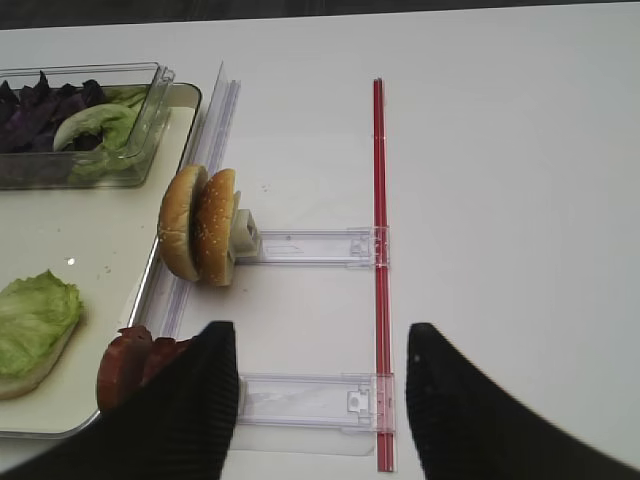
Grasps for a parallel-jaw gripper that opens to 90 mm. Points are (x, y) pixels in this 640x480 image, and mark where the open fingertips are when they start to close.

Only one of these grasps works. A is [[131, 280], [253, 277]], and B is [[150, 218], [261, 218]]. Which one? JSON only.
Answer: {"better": "B", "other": "misses"}

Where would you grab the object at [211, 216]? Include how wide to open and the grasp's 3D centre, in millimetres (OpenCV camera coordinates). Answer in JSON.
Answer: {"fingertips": [[145, 225], [263, 213]], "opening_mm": 89, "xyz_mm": [-88, -4, 364]}

